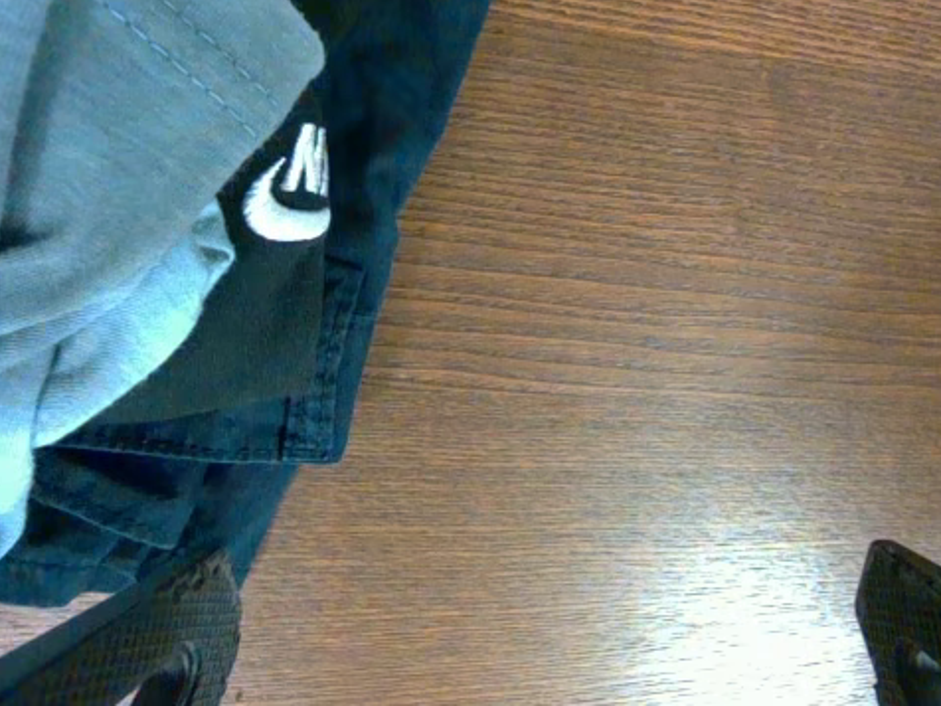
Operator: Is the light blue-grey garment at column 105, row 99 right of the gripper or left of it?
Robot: Left.
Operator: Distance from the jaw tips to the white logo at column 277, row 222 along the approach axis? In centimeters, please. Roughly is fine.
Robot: 6 centimeters.
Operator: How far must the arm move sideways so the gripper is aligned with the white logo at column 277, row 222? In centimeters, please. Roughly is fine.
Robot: Left: 5 centimeters.
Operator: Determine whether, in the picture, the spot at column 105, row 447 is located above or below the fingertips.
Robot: Above.
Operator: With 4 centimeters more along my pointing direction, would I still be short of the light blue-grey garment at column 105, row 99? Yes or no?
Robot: No.
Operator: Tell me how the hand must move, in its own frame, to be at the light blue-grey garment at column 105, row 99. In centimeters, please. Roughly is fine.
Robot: Left: 6 centimeters, up: 6 centimeters and forward: 2 centimeters.
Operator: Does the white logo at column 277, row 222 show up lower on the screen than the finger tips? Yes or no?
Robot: No.
